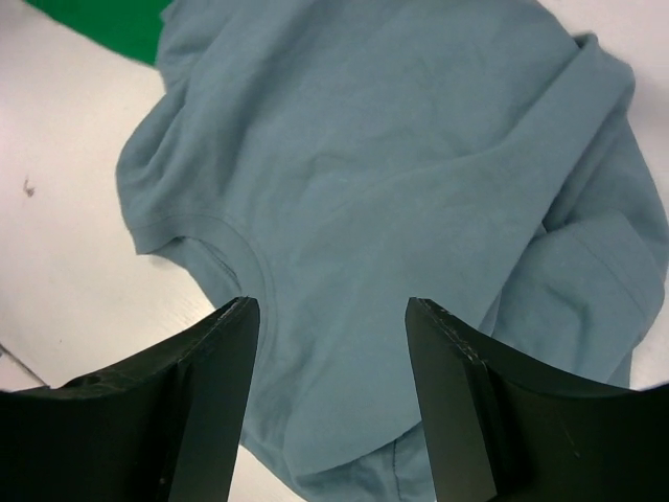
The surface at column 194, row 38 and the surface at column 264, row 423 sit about 0.29 meters from each other.
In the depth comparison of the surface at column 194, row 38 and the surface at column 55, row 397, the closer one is the surface at column 55, row 397.
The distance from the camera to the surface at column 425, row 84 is 0.26 meters.
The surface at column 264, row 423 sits 0.29 meters from the camera.
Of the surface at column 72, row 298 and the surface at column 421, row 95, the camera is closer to the surface at column 421, row 95.
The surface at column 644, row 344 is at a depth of 0.26 meters.
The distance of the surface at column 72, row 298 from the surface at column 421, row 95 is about 0.34 meters.
